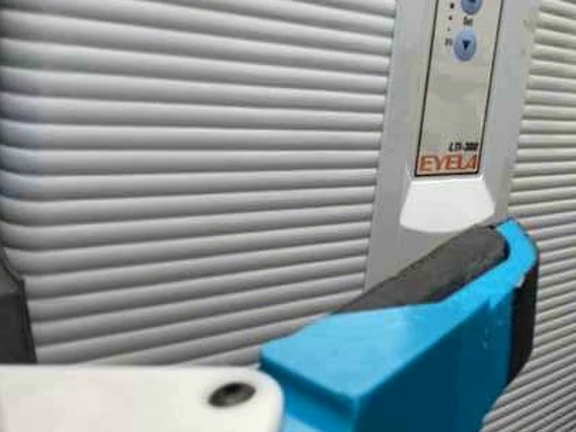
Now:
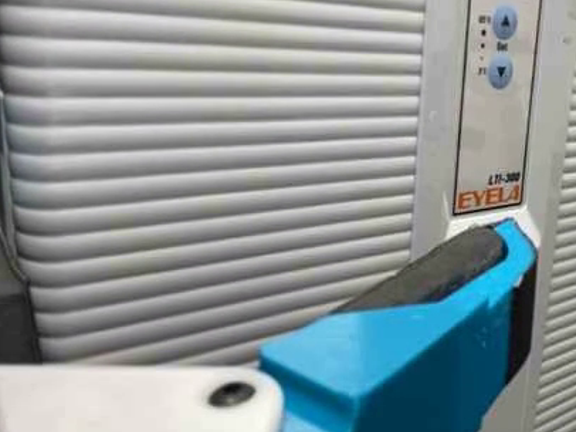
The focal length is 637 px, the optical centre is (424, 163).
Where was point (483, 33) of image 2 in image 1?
[451, 6]
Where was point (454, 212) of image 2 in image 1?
[416, 174]
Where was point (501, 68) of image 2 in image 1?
[466, 42]
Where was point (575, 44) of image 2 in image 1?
[533, 28]
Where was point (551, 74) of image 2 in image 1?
[510, 55]
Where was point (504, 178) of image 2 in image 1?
[463, 146]
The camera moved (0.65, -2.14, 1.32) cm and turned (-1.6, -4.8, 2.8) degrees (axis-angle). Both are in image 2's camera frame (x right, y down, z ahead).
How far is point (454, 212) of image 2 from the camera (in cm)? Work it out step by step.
Match in image 1: (416, 174)
Lens distortion: small
Corrected for the turn = (416, 174) rotated by (1.6, 4.8, -2.8) degrees = (470, 155)
Disparity in y = 155 − 212 = -57 px
Pixels from centre = 155 − 163 = -8 px
Depth = (focal length × move down − pixels from centre × move ahead) ÷ disparity = (637 × (-2.14) − (-8) × 1.32) ÷ (-57) = (-1363.18 − (-10.56)) ÷ (-57) = -1352.62 ÷ (-57) = 23.7 cm
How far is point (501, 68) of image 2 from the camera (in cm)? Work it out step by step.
Match in image 1: (466, 42)
Lens distortion: small
Corrected for the turn = (466, 42) rotated by (1.6, 4.8, -2.8) degrees = (514, 19)
Disparity in y = 19 − 68 = -49 px
Pixels from centre = 19 − 163 = -144 px
Depth = (focal length × move down − pixels from centre × move ahead) ÷ disparity = (637 × (-2.14) − (-144) × 1.32) ÷ (-49) = (-1363.18 − (-190.08)) ÷ (-49) = -1173.1 ÷ (-49) = 23.9 cm
